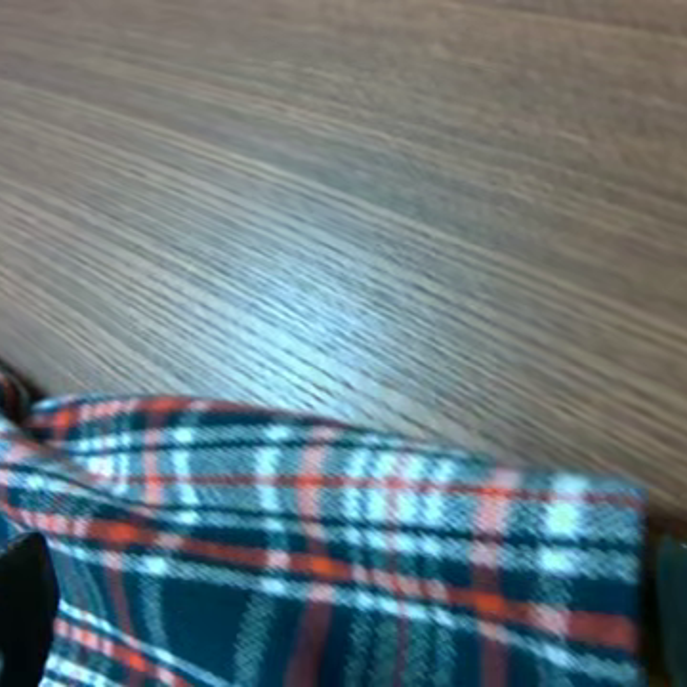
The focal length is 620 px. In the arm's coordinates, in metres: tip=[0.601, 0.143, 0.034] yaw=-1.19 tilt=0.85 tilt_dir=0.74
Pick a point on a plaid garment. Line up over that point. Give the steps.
Plaid garment: pixel (294, 550)
Where the gripper would land: (415, 569)
Error right in the picture: about -0.029 m
Error up in the picture: about 0.004 m
Picture right, in the arm's axes = (cos(yaw), sin(yaw)) = (cos(-1.19), sin(-1.19)) = (0.372, -0.928)
Picture up, in the arm's axes = (-sin(yaw), cos(yaw)) = (0.928, 0.372)
Move = error right * picture right + error up * picture up = -0.029 * (0.372, -0.928) + 0.004 * (0.928, 0.372) = (-0.007, 0.028) m
Target = tip + move = (0.601, 0.143) + (-0.007, 0.028) = (0.594, 0.171) m
Length of the move = sqrt((-0.007)^2 + 0.028^2) = 0.029 m
Already lined up (within 0.02 m)? 0.029 >= 0.02, so no
